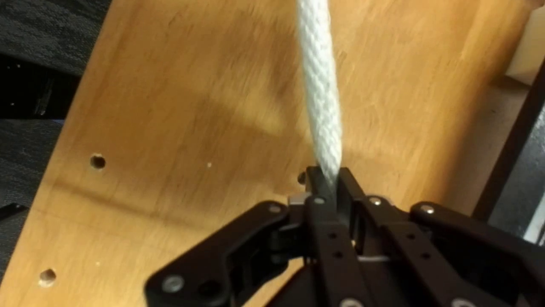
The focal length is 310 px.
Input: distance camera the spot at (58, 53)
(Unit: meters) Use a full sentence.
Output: The spot at (58, 53) is at a depth of 0.861 m.
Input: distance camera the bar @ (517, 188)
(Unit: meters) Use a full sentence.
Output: The bar @ (517, 188) is at a depth of 0.183 m.
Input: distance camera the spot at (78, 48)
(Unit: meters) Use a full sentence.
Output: The spot at (78, 48) is at a depth of 0.866 m.
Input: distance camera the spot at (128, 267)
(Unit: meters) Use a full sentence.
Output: The spot at (128, 267) is at a depth of 0.206 m.
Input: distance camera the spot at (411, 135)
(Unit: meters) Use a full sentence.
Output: The spot at (411, 135) is at a depth of 0.227 m.
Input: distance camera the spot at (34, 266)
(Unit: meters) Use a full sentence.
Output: The spot at (34, 266) is at a depth of 0.196 m.
